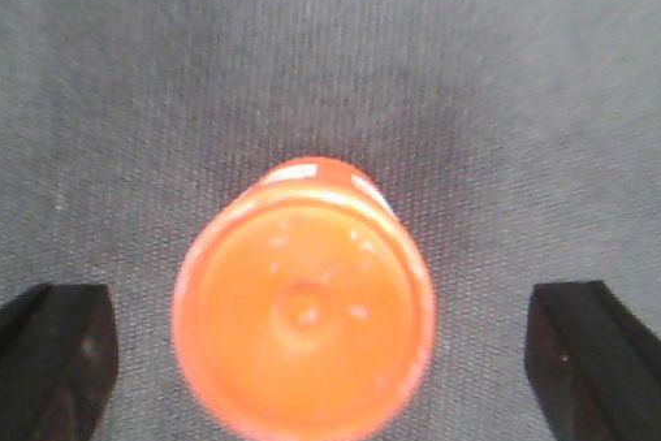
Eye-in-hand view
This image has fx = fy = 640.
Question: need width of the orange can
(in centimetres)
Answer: About 4.8 cm across.

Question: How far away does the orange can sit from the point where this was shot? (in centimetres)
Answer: Around 11.4 cm.

